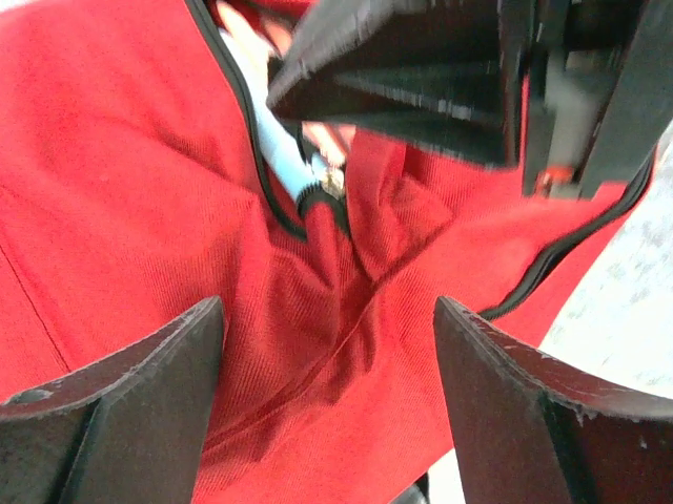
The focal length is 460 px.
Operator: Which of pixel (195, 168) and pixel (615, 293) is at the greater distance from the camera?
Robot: pixel (615, 293)
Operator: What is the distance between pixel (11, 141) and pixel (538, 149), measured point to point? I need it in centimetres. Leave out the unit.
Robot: 19.3
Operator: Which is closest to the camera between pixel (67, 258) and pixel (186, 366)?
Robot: pixel (186, 366)
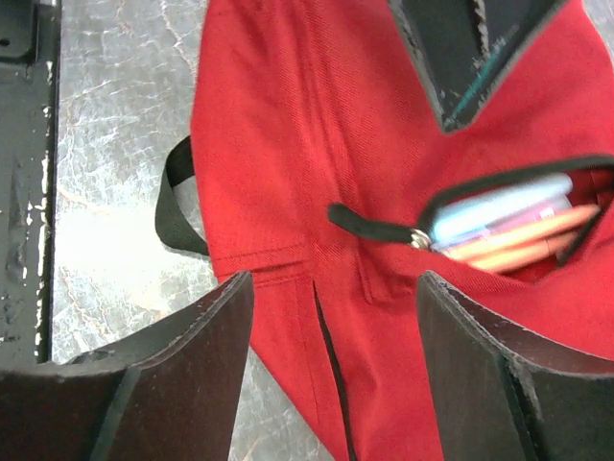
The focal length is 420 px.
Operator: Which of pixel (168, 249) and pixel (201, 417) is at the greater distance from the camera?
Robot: pixel (168, 249)
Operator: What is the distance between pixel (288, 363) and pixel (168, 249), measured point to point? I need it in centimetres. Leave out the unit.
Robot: 11.6
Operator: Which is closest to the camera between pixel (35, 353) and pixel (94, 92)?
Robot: pixel (35, 353)
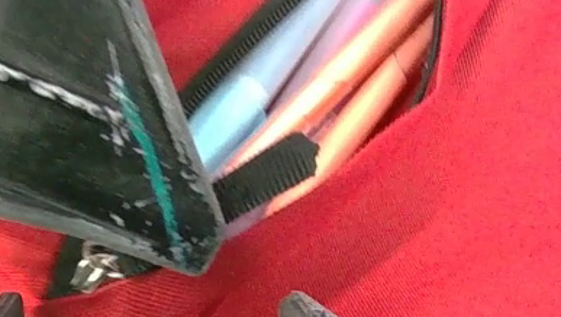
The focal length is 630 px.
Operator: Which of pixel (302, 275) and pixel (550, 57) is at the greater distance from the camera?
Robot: pixel (550, 57)
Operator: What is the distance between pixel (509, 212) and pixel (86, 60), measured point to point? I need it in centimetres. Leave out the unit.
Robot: 18.1
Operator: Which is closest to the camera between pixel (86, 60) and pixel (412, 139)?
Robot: pixel (86, 60)
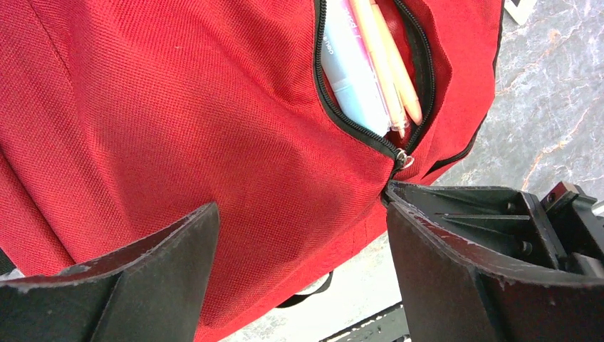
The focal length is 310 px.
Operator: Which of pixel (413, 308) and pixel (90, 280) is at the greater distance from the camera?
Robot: pixel (413, 308)
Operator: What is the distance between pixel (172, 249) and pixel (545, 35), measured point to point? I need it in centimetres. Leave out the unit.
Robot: 50.0
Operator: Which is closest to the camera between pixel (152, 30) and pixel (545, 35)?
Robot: pixel (152, 30)
